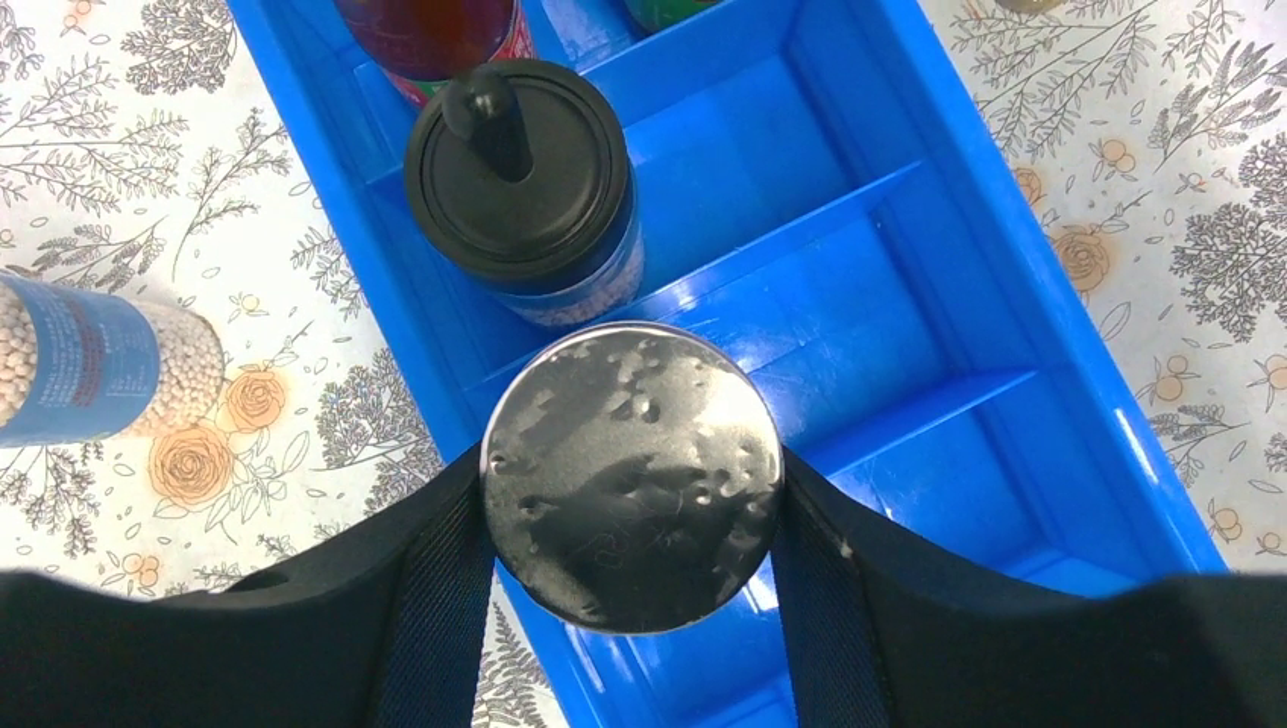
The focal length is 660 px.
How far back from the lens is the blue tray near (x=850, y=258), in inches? 11.0 in
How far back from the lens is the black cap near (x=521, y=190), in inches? 6.8 in
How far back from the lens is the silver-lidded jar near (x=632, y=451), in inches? 4.6 in
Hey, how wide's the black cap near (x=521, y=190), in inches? 2.4 in
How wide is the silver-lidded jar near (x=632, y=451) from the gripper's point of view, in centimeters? 5.4 cm
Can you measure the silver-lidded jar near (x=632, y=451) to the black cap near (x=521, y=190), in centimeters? 8.9 cm
